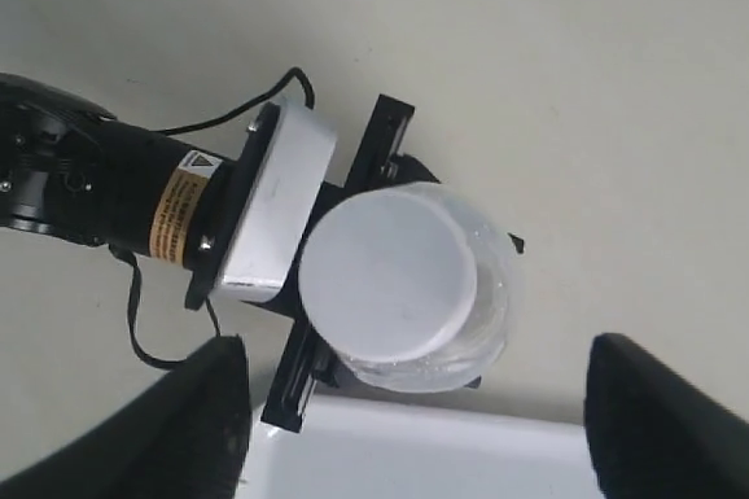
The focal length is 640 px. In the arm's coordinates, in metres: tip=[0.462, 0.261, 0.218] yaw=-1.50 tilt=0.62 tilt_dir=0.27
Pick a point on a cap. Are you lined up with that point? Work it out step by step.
Cap: pixel (388, 278)
Where the gripper would land if lowered vertically: (445, 378)
Offset right in the image: about -0.008 m
Offset up in the image: about 0.022 m
Image right, in the arm's axes = (cos(yaw), sin(yaw)) = (cos(-1.50), sin(-1.50)) = (0.071, -0.997)
Image up, in the arm's axes = (-sin(yaw), cos(yaw)) = (0.997, 0.071)
Move = offset right * image right + offset up * image up = -0.008 * (0.071, -0.997) + 0.022 * (0.997, 0.071) = (0.021, 0.010) m
Goal = tip + move = (0.462, 0.261) + (0.021, 0.010) = (0.483, 0.271) m
Length of the move = sqrt(0.021^2 + 0.010^2) = 0.023 m
Lined up (within 0.02 m)? 0.023 >= 0.02, so no
